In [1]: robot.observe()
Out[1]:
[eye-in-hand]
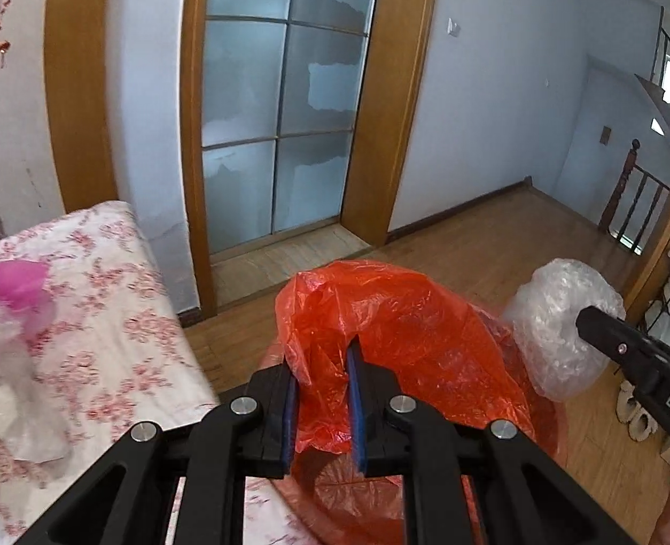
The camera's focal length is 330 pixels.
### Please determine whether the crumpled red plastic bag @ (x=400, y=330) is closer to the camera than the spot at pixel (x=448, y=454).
no

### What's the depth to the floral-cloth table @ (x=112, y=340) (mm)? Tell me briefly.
Roughly 227 mm from the viewpoint.

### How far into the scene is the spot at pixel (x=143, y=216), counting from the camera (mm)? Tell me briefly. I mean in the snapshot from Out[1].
Close to 840 mm.

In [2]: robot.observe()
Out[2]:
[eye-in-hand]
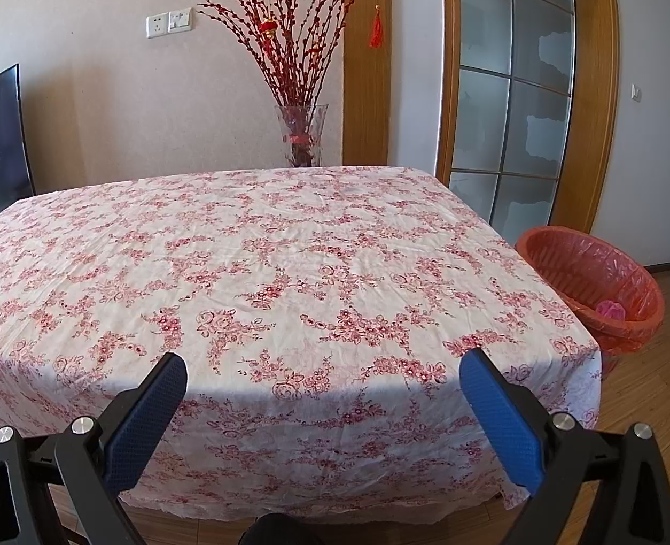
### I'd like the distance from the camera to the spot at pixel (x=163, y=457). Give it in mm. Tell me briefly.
Approximately 276 mm.

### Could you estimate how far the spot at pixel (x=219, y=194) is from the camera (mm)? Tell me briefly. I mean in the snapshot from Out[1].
Roughly 1316 mm.

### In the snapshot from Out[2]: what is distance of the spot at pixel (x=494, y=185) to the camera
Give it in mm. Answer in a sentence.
I'd say 1569 mm.

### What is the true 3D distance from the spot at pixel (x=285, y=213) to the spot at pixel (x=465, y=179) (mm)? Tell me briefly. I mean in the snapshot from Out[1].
Around 1330 mm, point to point.

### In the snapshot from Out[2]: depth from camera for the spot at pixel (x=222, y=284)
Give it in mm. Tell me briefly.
Depth: 334 mm.

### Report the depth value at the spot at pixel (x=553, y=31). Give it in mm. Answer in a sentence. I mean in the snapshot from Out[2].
It's about 1089 mm away.

